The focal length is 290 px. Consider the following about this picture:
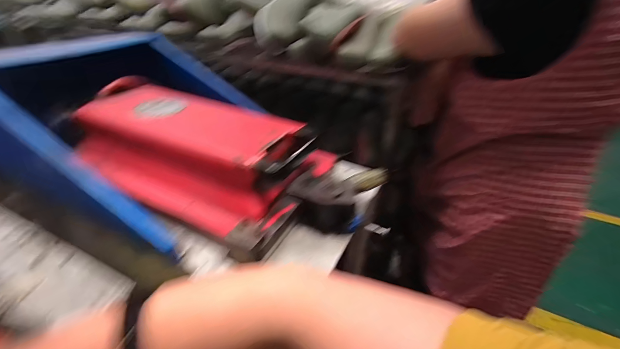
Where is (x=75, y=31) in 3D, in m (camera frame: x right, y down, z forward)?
(-0.687, -0.417, 0.851)

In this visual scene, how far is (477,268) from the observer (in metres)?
0.648

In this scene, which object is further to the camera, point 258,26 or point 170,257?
point 258,26

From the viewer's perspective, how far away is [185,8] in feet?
2.378

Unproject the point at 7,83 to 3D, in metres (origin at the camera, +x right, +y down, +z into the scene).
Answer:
(-1.041, -0.314, 1.003)

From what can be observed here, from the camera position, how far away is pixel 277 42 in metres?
0.634

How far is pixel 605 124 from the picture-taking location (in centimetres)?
55.9

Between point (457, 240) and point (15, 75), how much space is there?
4.923 feet

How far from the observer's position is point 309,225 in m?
0.495

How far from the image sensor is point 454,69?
1.954 ft

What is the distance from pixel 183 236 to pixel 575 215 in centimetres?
70.9

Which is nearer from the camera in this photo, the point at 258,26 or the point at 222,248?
the point at 222,248

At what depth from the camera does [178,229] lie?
0.487 m

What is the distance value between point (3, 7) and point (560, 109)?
2156 millimetres

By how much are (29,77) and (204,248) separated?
1.129m

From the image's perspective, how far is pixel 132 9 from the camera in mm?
801

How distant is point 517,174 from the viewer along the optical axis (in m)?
0.558

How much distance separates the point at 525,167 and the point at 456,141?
0.137 metres

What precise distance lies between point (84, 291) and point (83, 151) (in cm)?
30.2

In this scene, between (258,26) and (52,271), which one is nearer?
(52,271)

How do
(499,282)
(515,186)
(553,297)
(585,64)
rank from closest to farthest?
(585,64) → (515,186) → (499,282) → (553,297)

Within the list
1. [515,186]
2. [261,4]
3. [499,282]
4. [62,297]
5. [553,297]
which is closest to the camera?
[62,297]

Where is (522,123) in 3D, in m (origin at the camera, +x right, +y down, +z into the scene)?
(0.378, -0.091, 0.519)
